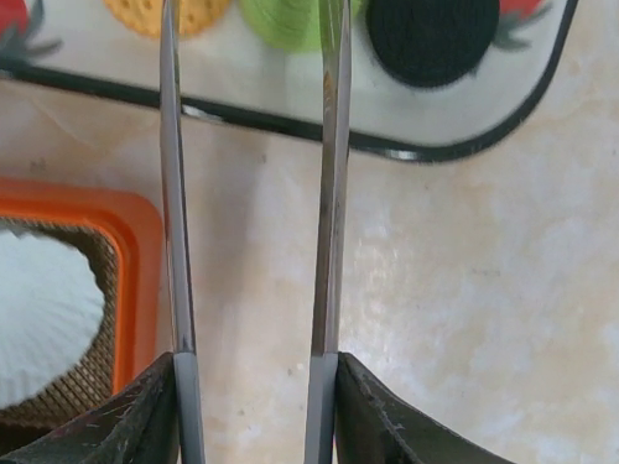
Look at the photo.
How should I move, left or right, to get my gripper in line with the orange cookie seen at (133, 16)?
left
How much farther forward along the approach axis is the orange cookie seen at (133, 16) than the fingertips?
4.4 inches
